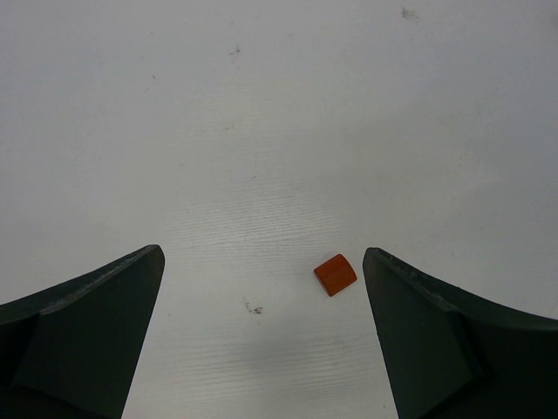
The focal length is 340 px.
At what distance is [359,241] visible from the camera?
329 mm

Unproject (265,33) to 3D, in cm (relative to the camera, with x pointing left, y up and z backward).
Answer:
(1.1, 19.8, -36.9)

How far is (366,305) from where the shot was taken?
0.318 meters

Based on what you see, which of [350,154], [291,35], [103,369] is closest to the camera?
[103,369]

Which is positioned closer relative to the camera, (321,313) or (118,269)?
(118,269)

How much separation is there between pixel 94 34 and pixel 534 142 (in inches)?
18.96

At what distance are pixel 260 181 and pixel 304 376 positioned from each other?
7.43 inches

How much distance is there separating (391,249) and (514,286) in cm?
12.1

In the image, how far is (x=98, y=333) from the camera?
3.75 inches

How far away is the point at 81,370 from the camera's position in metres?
0.087

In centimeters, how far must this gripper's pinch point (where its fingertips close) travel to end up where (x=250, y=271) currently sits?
18.2

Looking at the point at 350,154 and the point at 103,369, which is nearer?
the point at 103,369

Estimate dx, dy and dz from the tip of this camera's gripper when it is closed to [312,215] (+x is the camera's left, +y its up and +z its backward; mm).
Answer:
(-42, 17, -185)

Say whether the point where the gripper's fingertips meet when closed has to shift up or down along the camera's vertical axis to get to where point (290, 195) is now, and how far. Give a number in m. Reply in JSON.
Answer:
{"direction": "up", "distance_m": 0.036}

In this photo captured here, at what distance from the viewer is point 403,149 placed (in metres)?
0.343

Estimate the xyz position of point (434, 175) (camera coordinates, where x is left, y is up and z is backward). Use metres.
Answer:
(-0.159, 0.040, -0.338)

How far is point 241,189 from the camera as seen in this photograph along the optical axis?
34.0cm

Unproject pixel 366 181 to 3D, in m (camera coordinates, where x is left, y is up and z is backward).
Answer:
(-0.090, 0.034, -0.339)

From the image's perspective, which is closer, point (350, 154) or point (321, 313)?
point (321, 313)

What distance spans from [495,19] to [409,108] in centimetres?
14.4

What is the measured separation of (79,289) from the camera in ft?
0.304

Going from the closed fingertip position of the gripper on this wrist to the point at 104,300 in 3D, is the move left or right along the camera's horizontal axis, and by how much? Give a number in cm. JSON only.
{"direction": "left", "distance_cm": 4.4}

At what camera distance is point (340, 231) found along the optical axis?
33.1 cm

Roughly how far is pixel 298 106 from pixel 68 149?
0.801 feet

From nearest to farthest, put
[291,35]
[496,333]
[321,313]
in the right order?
[496,333] < [321,313] < [291,35]

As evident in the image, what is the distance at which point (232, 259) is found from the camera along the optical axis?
0.329 m

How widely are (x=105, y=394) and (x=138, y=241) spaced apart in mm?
250
